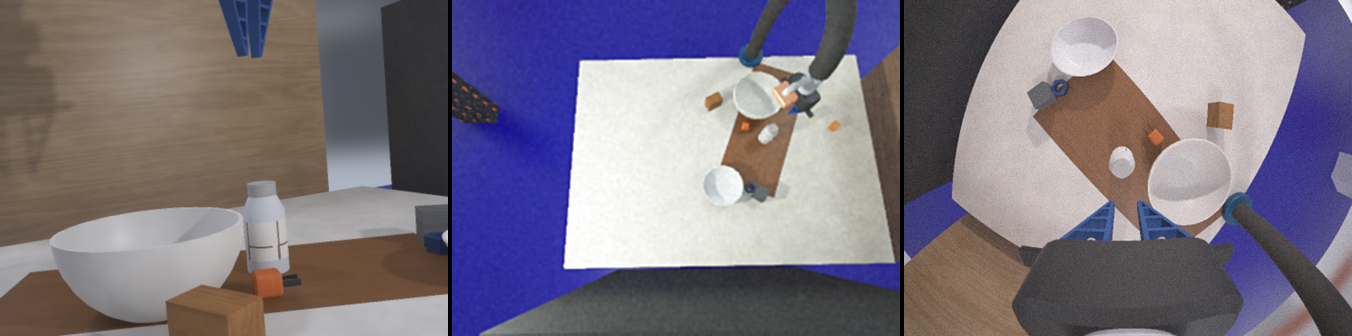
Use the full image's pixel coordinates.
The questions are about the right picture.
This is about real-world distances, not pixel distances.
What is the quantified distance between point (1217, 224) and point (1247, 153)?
0.197 meters

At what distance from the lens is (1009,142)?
36.0 cm

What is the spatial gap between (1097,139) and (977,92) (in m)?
0.339

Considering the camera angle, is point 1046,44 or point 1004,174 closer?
point 1046,44

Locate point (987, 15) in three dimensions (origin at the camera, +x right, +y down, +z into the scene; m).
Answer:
(-0.375, -0.405, 0.267)

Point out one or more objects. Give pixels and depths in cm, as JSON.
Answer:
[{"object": "plug", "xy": [1154, 136], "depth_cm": 34.7}, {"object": "bottle", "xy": [1121, 164], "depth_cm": 28.6}, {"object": "cube", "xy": [1042, 95], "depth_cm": 30.2}, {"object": "block", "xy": [1219, 115], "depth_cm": 31.1}, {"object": "bowl", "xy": [1190, 181], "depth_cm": 39.3}, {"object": "nut", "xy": [1057, 84], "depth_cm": 32.6}]

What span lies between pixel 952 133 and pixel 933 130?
0.284 ft

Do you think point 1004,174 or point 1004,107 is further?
point 1004,174

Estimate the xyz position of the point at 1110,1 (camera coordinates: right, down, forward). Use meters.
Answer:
(-0.037, -0.365, 0.287)

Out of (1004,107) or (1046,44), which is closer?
(1046,44)

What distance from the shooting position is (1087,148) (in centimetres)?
37.1

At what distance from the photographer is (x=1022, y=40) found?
300 mm

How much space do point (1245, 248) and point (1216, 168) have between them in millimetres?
1783

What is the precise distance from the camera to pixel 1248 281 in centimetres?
171.0

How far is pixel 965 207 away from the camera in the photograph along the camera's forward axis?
40.1cm

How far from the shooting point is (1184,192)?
0.397 m

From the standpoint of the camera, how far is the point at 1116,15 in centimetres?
29.8

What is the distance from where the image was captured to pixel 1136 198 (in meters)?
0.404
